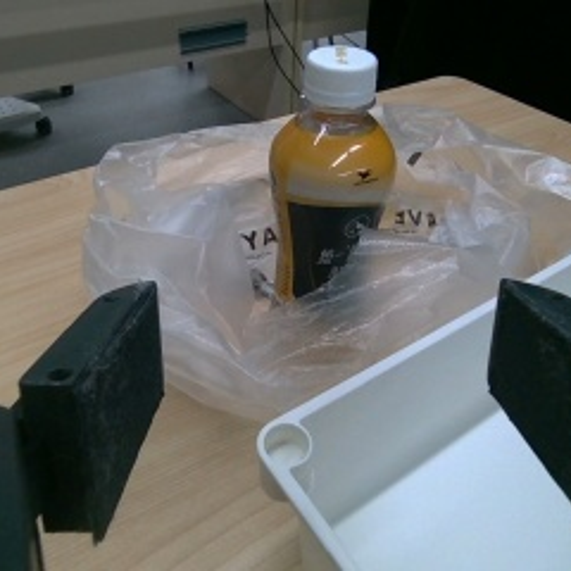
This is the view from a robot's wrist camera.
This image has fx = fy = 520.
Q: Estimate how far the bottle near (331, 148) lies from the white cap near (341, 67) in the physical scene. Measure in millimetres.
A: It comes to 32 millimetres.
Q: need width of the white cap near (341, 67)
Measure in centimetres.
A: Looks like 2.8 centimetres.
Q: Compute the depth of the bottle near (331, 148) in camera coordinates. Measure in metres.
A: 0.218 metres from the camera.
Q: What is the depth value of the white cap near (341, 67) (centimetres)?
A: Its depth is about 20.3 centimetres.
